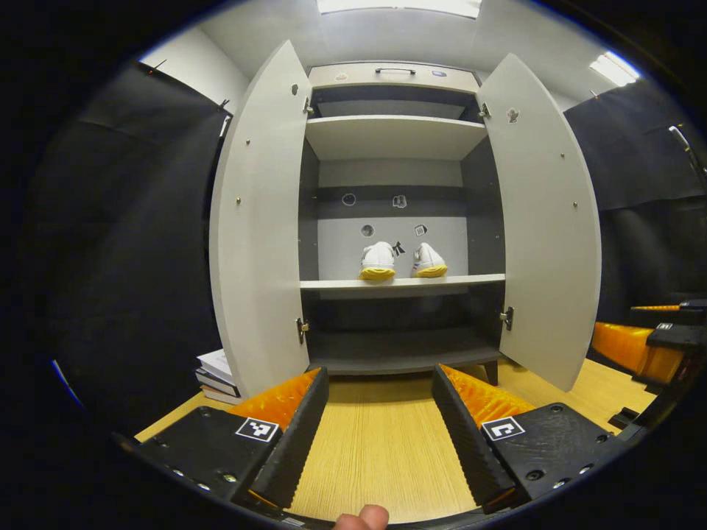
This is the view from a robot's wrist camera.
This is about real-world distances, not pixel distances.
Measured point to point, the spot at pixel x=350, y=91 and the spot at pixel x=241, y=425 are 0.837 m apart.
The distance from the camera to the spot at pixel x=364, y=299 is 0.716 m.
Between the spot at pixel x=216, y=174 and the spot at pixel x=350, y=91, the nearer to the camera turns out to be the spot at pixel x=216, y=174.
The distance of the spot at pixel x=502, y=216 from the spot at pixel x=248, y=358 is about 0.594 m.
